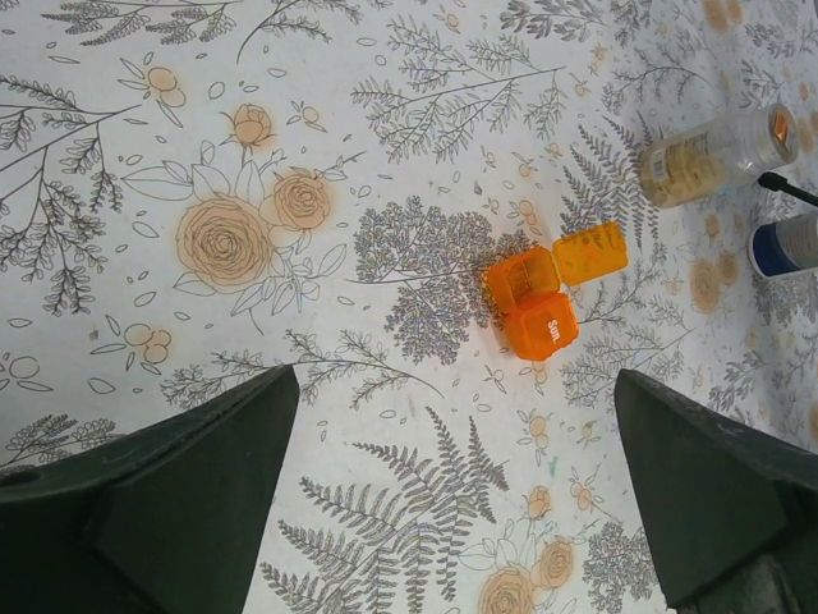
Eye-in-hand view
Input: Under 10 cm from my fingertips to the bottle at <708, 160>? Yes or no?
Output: No
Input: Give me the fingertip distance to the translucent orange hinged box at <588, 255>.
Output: 18.6 cm
